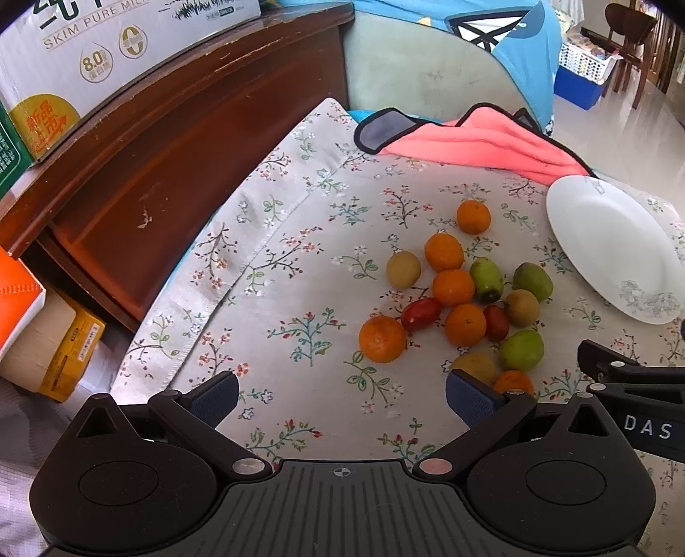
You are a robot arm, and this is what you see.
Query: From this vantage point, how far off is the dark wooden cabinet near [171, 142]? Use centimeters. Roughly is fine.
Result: 21 centimeters
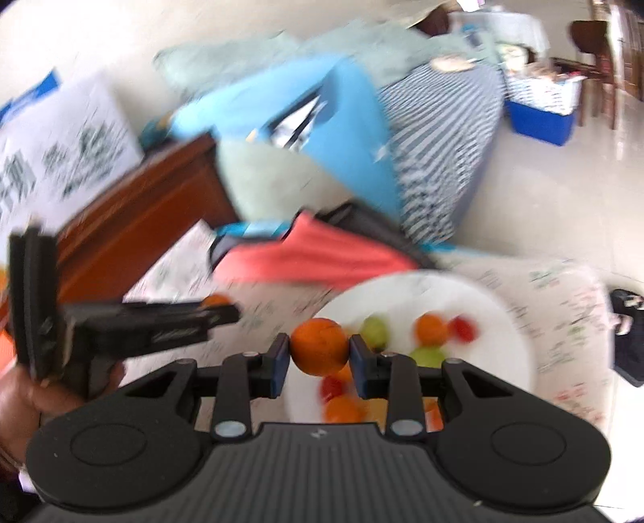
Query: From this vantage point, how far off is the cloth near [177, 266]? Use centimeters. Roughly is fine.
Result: 44 centimeters
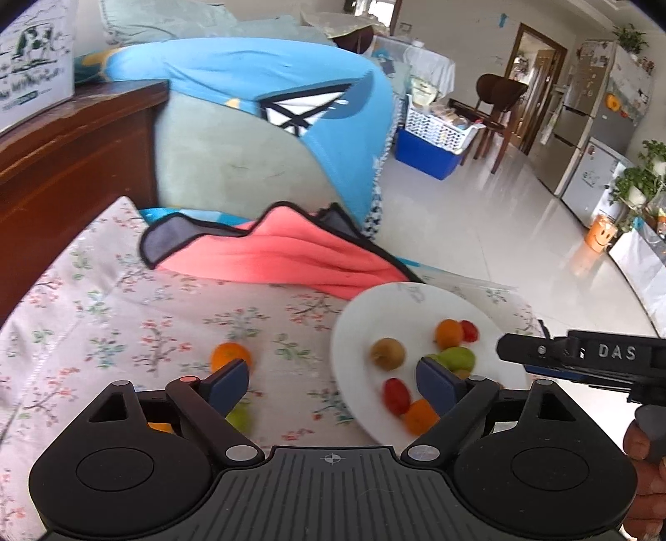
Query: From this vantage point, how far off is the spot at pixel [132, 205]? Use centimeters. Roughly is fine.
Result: 32 centimeters
